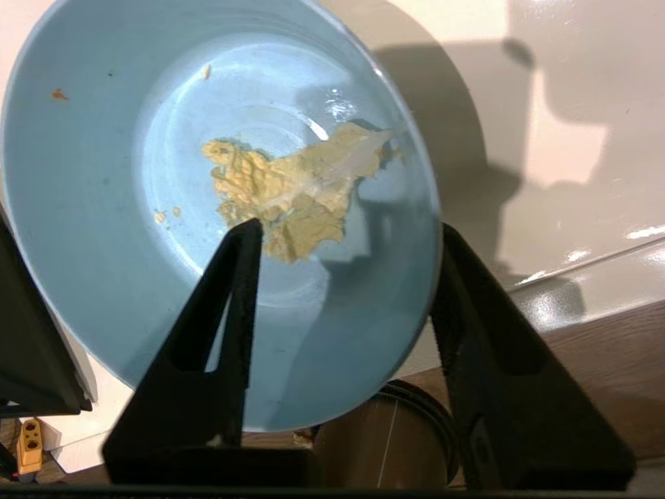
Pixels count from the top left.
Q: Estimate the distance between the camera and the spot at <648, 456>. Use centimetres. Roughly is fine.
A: About 61 cm
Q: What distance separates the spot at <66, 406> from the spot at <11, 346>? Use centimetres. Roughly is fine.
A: About 4 cm
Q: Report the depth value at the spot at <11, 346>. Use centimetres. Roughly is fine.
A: About 20 cm
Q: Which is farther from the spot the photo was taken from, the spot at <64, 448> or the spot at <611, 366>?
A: The spot at <611, 366>
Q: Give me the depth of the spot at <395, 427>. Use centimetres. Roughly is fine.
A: About 69 cm
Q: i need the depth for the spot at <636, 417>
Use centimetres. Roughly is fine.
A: About 59 cm
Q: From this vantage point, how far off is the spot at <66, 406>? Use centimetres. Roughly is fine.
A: About 22 cm
